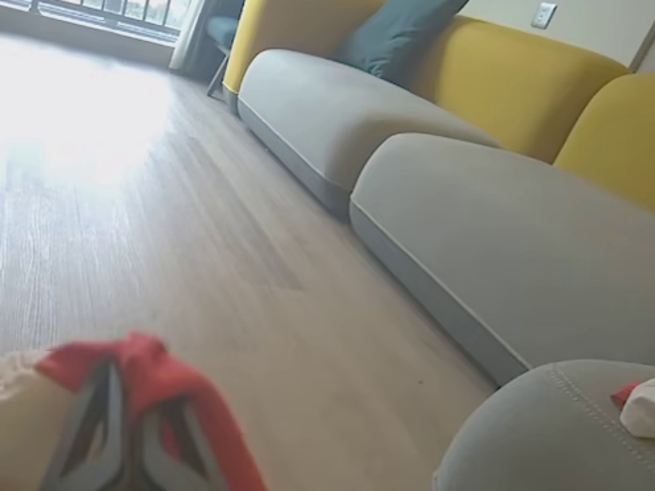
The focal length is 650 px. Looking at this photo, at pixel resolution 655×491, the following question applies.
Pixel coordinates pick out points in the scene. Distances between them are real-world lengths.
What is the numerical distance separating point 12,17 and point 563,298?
10.311 ft

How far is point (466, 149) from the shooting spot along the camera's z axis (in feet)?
6.172

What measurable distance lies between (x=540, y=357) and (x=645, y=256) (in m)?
0.272

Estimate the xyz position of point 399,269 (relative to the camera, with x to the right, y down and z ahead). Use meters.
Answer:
(0.173, 0.064, 1.760)

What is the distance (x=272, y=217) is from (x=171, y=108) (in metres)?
1.108

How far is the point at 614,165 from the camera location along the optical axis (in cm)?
198.9

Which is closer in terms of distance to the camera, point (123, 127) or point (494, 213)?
point (494, 213)

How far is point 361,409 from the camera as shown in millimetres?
1185

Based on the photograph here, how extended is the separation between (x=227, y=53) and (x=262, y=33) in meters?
0.471

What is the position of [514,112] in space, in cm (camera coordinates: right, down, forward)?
(57.0, -42.0, 231.5)

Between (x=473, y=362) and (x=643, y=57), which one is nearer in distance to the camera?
(x=473, y=362)

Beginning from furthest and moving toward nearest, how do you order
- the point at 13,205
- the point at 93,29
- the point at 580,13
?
the point at 93,29
the point at 580,13
the point at 13,205

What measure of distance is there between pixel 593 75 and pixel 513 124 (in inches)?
9.74

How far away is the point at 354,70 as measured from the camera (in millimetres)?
2724

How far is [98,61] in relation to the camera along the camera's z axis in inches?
126.21

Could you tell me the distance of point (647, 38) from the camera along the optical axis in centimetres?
242.6

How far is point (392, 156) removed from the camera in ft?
6.132

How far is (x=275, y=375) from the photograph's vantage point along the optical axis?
1184 mm

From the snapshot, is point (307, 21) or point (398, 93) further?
point (307, 21)

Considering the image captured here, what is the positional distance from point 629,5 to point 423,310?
1.443 metres

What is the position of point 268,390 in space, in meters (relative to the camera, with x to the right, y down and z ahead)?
(-0.102, 0.254, 1.136)

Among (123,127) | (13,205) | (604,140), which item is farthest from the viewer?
(123,127)

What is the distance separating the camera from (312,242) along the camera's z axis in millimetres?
1872
